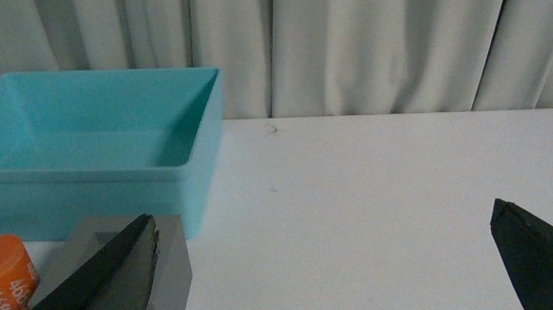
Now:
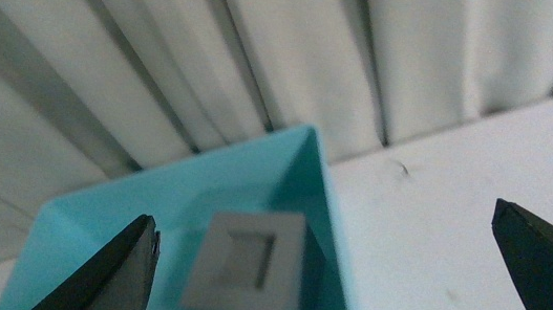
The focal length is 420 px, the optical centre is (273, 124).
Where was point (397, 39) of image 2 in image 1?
[285, 26]
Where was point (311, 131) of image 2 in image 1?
[215, 73]
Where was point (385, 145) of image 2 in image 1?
[269, 117]
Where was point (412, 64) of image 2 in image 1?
[294, 49]
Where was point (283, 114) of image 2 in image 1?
[202, 57]
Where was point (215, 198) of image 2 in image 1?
[135, 108]
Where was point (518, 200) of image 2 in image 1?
[338, 157]
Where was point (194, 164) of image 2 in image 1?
[125, 75]
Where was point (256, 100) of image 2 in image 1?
[187, 43]
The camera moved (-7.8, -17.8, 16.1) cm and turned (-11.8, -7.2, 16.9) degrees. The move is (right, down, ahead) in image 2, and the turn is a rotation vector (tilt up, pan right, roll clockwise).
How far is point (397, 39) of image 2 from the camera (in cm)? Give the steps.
Match in image 1: (285, 26)
Lens distortion: small
With the camera's turn undone = (285, 26) rotated by (11.8, 7.2, -16.9) degrees = (296, -78)
Parallax in y = -78 - 39 = -117 px
Pixels from centre = -78 - 124 = -202 px
Depth = (focal length * move down - pixels from centre * move ahead) / parallax = (420 * (-17.8) - (-202) * 16.1) / (-117) = (-7476 - (-3252.2)) / (-117) = -4223.8 / (-117) = 36.1 cm
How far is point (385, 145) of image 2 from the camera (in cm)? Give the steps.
Match in image 1: (269, 117)
Lens distortion: small
With the camera's turn undone = (269, 117) rotated by (11.8, 7.2, -16.9) degrees = (307, 23)
Parallax in y = 23 - 145 = -122 px
Pixels from centre = 23 - 124 = -101 px
Depth = (focal length * move down - pixels from centre * move ahead) / parallax = (420 * (-17.8) - (-101) * 16.1) / (-122) = (-7476 - (-1626.1)) / (-122) = -5849.9 / (-122) = 47.9 cm
